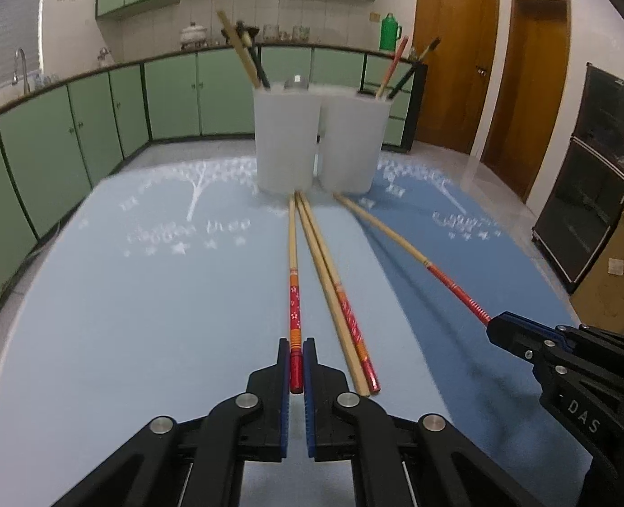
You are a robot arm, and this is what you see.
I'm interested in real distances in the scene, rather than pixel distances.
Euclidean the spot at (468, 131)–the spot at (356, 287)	2.95 meters
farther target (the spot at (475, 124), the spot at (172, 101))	the spot at (475, 124)
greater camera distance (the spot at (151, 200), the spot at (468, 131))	the spot at (468, 131)
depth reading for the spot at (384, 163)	0.42 meters
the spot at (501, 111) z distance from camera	1.98 meters
